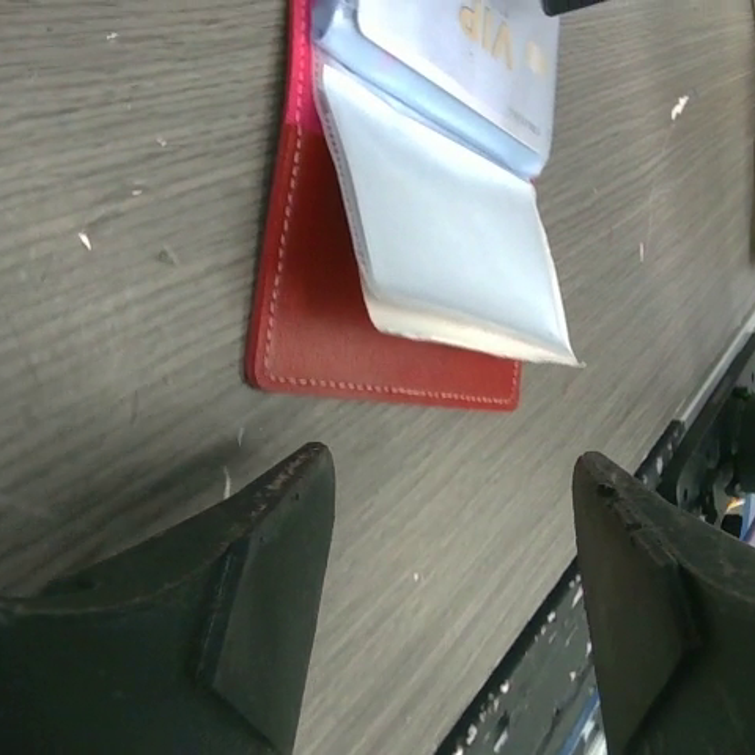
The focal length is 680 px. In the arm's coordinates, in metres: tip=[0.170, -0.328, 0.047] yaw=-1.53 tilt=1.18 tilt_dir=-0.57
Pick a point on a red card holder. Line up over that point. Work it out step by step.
Red card holder: at (316, 353)
Spot straight below the gripper: (338, 452)
Error right in the picture ≈ -0.011 m
Error up in the picture ≈ 0.024 m
Picture right, in the arm's axes = (cos(yaw), sin(yaw)) = (cos(-1.53), sin(-1.53)) = (0.041, -0.999)
Picture up, in the arm's axes = (-sin(yaw), cos(yaw)) = (0.999, 0.041)
Move = error right × picture right + error up × picture up = -0.011 × (0.041, -0.999) + 0.024 × (0.999, 0.041) = (0.024, 0.012) m
Goal = tip + move = (0.170, -0.328) + (0.024, 0.012) = (0.194, -0.316) m
Distance to move = √(0.024² + 0.012²) = 0.027 m
Lined up to begin with (within 0.02 m)? 0.027 ≥ 0.02, so no
